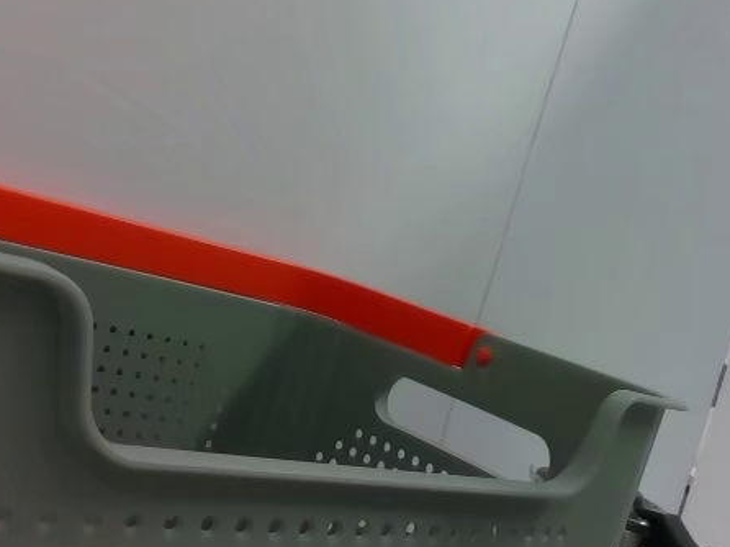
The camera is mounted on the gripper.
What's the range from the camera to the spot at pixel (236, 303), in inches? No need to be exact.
The camera is 21 in from the spot at pixel (236, 303).
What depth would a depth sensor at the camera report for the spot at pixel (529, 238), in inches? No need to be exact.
Depth: 28 in.
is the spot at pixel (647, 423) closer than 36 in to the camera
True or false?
true
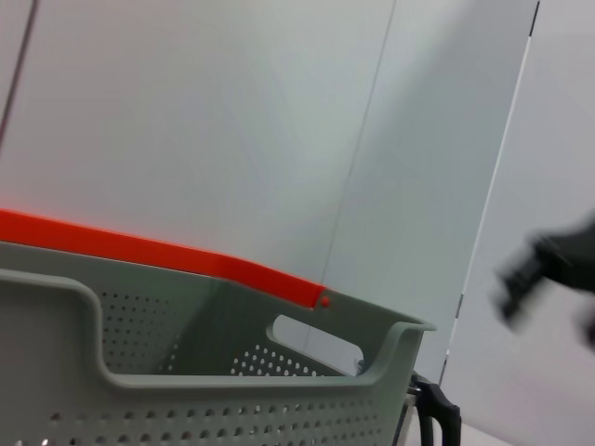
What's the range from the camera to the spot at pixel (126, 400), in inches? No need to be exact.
The camera is 9 in from the spot at pixel (126, 400).
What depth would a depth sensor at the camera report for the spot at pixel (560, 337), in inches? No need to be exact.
Depth: 34 in.
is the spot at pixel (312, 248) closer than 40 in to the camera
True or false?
true
